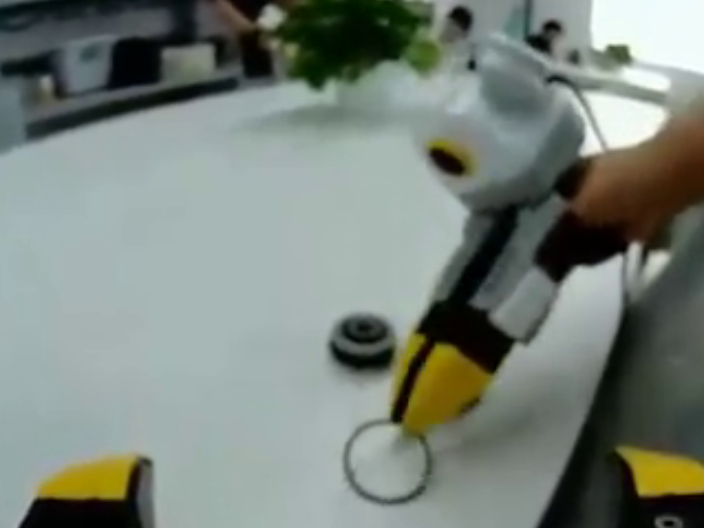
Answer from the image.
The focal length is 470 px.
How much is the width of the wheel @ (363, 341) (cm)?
I'd put it at 4.0 centimetres.
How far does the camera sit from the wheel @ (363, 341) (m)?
It's about 0.292 metres away.
